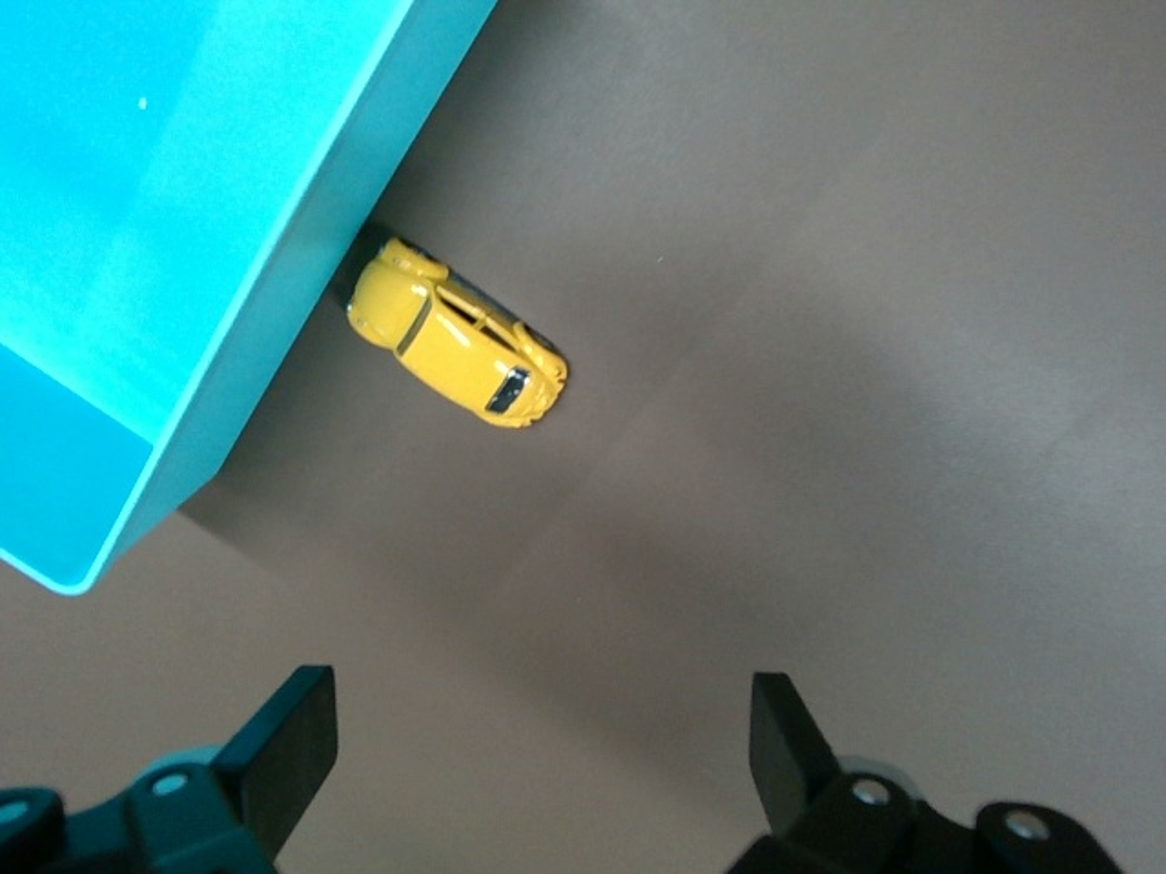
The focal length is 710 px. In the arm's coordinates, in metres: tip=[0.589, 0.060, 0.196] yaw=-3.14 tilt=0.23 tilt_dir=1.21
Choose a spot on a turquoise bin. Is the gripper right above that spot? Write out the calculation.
Turquoise bin: pixel (201, 150)
Where the gripper would land: (601, 447)
Offset right in the picture ≈ -0.184 m
Offset up in the picture ≈ 0.145 m
Picture right, in the arm's axes = (cos(yaw), sin(yaw)) = (cos(-3.14), sin(-3.14)) = (-1.000, -0.002)
Picture up, in the arm's axes = (-sin(yaw), cos(yaw)) = (0.002, -1.000)
Move = offset right · picture right + offset up · picture up = -0.184 · (-1.000, -0.002) + 0.145 · (0.002, -1.000) = (0.184, -0.145) m
Goal = tip + move = (0.589, 0.060) + (0.184, -0.145) = (0.773, -0.085) m
Distance to move = √(0.184² + (-0.145)²) = 0.234 m
Lined up (within 0.02 m)? 0.234 ≥ 0.02, so no
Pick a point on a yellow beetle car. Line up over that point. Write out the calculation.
Yellow beetle car: pixel (456, 337)
Where the gripper would land: (601, 447)
Offset right in the picture ≈ -0.060 m
Offset up in the picture ≈ 0.062 m
Picture right, in the arm's axes = (cos(yaw), sin(yaw)) = (cos(-3.14), sin(-3.14)) = (-1.000, -0.002)
Picture up, in the arm's axes = (-sin(yaw), cos(yaw)) = (0.002, -1.000)
Move = offset right · picture right + offset up · picture up = -0.060 · (-1.000, -0.002) + 0.062 · (0.002, -1.000) = (0.060, -0.062) m
Goal = tip + move = (0.589, 0.060) + (0.060, -0.062) = (0.649, -0.002) m
Distance to move = √(0.060² + (-0.062)²) = 0.086 m
Lined up before the move (within 0.02 m)? 0.086 ≥ 0.02, so no
